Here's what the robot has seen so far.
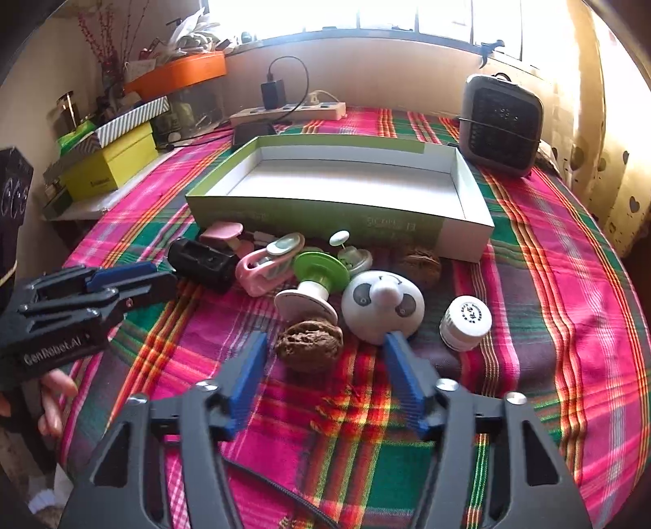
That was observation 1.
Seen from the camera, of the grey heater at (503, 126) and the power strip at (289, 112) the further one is the power strip.
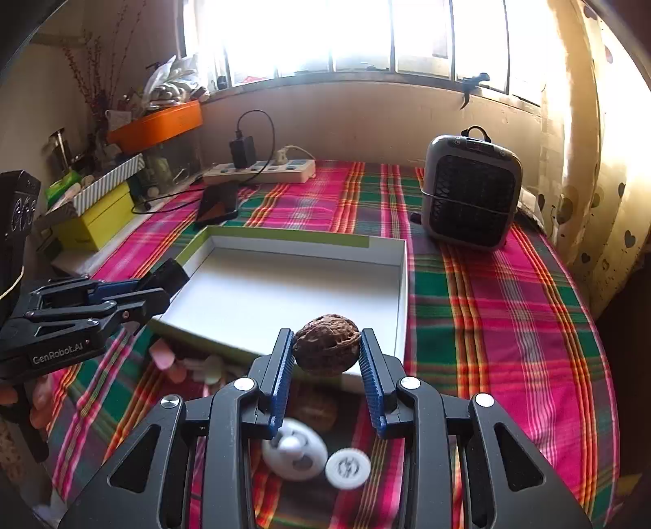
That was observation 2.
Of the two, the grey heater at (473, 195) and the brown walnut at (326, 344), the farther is the grey heater.
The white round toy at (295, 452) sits one hundred twenty-one millimetres from the camera.
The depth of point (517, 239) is two hundred ninety-two millimetres.
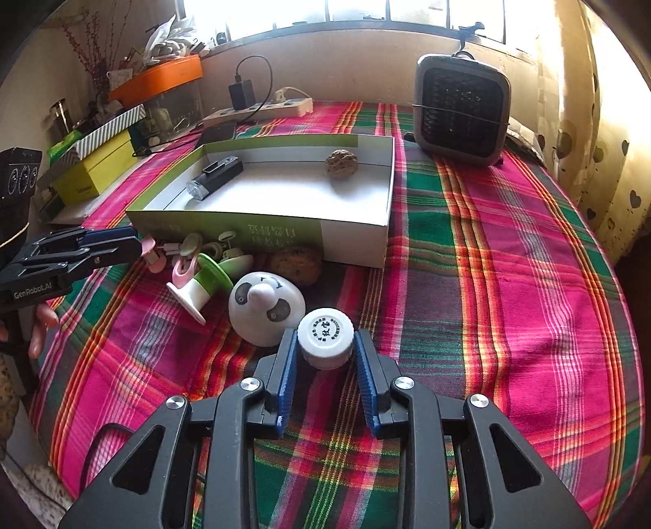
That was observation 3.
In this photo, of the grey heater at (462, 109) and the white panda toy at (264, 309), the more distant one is the grey heater.
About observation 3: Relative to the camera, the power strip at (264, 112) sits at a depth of four hundred sixteen millimetres.
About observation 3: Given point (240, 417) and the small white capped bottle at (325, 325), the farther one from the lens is the small white capped bottle at (325, 325).
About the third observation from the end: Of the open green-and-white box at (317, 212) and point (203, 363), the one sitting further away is the open green-and-white box at (317, 212).
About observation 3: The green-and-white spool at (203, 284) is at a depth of one hundred thirty-six millimetres.
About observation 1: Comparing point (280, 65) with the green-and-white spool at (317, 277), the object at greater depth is point (280, 65).
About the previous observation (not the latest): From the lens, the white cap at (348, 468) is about one hundred thirteen millimetres away.
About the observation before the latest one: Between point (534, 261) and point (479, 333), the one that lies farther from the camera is point (534, 261).
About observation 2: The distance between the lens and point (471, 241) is two hundred sixty millimetres.
